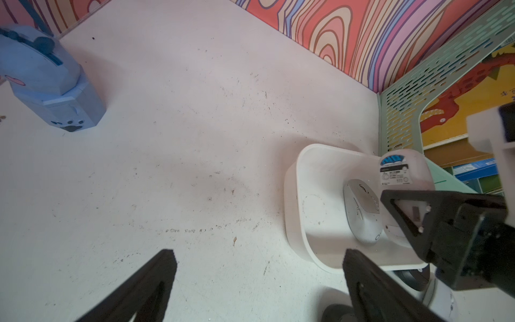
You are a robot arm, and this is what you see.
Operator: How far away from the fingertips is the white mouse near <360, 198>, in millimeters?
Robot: 288 millimeters
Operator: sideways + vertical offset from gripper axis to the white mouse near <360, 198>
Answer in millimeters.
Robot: 181 millimeters right; 115 millimeters down
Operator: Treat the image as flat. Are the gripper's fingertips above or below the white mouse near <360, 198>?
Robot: below
